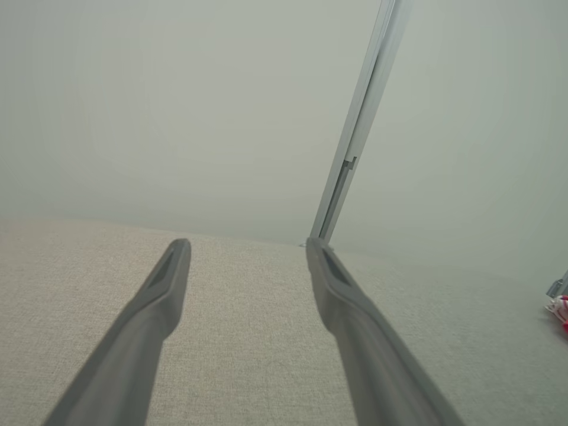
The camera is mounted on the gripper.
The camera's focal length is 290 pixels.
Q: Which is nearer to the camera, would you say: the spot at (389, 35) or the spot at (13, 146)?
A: The closer one is the spot at (13, 146).
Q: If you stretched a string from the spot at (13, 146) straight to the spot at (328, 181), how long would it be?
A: I'd say 725 mm.
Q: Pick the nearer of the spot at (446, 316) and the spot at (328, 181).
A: The spot at (446, 316), it seems.
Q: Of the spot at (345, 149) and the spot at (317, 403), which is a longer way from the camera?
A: That's the spot at (345, 149).
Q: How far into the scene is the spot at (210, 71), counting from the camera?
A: Somewhere near 608 mm.
